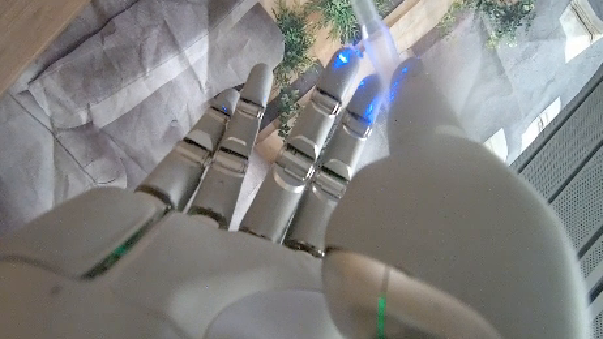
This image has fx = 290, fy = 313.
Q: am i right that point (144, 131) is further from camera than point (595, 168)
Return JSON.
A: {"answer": false}
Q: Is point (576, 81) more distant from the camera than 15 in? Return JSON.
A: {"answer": true}
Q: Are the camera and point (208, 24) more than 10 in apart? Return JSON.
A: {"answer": true}
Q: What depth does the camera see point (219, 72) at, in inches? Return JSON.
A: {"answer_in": 21}
